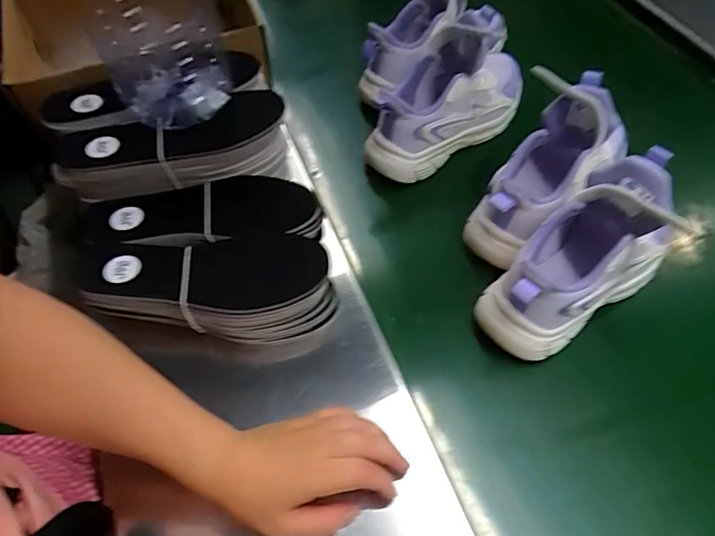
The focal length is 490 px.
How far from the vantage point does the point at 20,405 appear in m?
0.28

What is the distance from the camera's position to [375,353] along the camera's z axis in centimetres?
41.7

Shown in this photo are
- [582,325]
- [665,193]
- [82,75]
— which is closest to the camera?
[665,193]

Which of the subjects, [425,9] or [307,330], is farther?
[425,9]

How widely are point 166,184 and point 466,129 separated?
328 mm

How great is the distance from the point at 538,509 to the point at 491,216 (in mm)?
267

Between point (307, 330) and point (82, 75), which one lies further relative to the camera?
point (82, 75)

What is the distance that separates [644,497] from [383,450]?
237 millimetres

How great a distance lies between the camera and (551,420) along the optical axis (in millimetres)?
426

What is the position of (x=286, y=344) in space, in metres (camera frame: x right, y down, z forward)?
(-0.062, 0.066, 0.427)

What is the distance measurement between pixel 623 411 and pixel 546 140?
10.27 inches

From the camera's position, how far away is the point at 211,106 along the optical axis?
0.45 m

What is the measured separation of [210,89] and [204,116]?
25 millimetres

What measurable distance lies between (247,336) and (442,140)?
0.30 meters

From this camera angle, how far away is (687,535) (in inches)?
15.67

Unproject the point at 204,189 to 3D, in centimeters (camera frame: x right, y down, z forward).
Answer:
(-14.1, -7.2, 45.3)

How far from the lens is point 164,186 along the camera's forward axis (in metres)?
0.46

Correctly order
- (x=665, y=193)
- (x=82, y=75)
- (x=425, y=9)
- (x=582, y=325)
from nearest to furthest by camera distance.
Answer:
1. (x=665, y=193)
2. (x=582, y=325)
3. (x=82, y=75)
4. (x=425, y=9)

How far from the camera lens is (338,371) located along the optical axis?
413mm

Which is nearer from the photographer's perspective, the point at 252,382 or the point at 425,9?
the point at 252,382

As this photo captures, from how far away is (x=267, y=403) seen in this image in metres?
0.40

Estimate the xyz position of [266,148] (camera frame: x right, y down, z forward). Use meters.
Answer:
(-0.086, -0.113, 0.463)

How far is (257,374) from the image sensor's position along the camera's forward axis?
42.1cm
